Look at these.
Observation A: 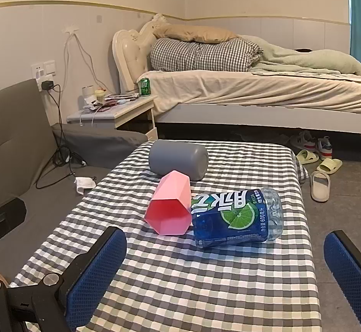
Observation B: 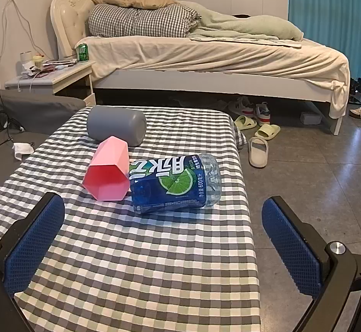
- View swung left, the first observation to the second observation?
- no
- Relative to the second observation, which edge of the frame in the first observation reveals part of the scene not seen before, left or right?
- left
